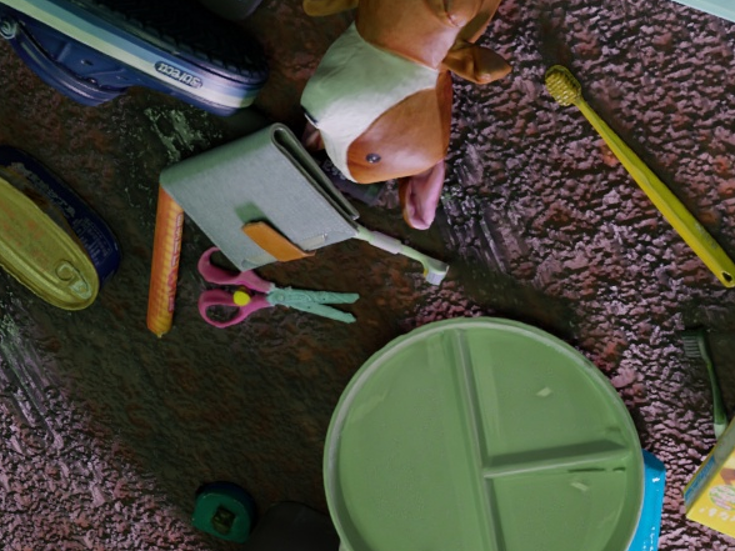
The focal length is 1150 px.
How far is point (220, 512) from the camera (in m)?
1.00
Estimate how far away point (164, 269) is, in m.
0.90
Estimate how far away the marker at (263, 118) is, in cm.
82.4
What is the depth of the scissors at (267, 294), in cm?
89.2
